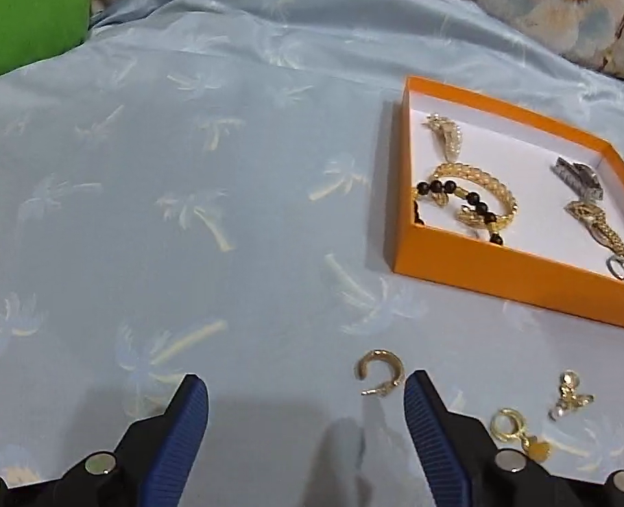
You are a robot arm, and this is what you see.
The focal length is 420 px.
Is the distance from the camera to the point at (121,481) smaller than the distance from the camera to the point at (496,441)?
yep
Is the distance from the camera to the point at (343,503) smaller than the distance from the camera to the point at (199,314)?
yep
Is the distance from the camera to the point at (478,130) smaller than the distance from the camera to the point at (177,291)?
nope
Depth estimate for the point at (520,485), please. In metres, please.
0.064
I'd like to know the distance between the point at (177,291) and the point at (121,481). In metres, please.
0.112
